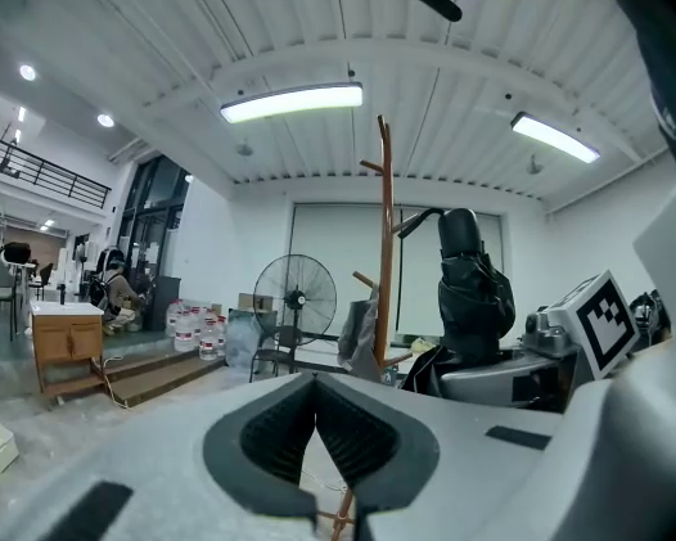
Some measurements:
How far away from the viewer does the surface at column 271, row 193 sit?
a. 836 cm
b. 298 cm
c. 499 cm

b. 298 cm

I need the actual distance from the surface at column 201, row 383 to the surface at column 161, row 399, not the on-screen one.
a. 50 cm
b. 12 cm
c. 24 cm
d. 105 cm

a. 50 cm

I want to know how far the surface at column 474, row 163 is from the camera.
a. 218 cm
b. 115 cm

a. 218 cm

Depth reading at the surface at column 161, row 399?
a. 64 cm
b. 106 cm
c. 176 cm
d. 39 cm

b. 106 cm

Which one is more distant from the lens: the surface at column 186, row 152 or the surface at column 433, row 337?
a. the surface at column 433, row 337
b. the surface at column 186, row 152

a. the surface at column 433, row 337

